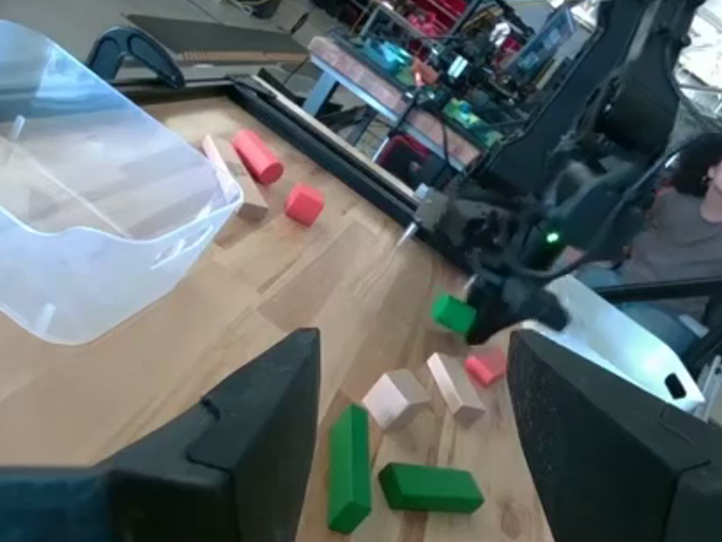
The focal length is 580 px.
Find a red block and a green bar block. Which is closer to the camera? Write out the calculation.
Red block: pixel (264, 165), depth ~ 61.2 cm
Green bar block: pixel (429, 489), depth ~ 36.1 cm
Compare the depths: 36.1 < 61.2
Closer to the camera: green bar block
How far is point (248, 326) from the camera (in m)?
0.41
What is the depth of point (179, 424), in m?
0.07
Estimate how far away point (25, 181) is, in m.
0.39
